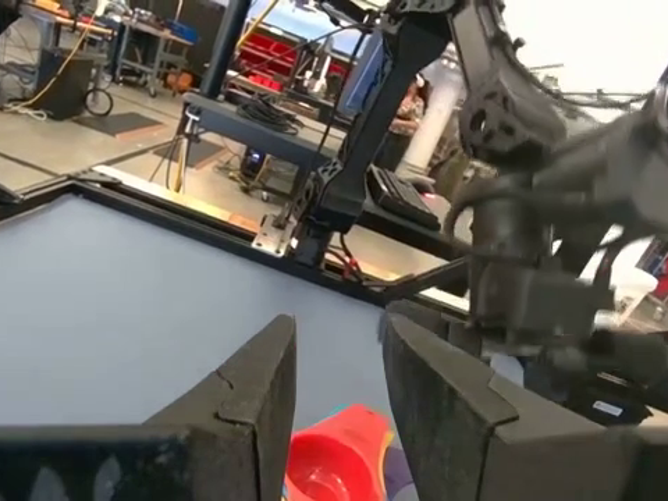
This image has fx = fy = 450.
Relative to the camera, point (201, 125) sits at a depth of 102 cm.
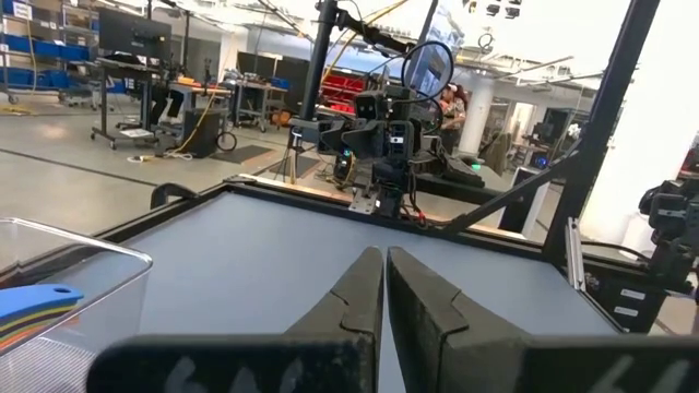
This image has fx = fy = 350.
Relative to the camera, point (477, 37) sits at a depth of 414 cm.
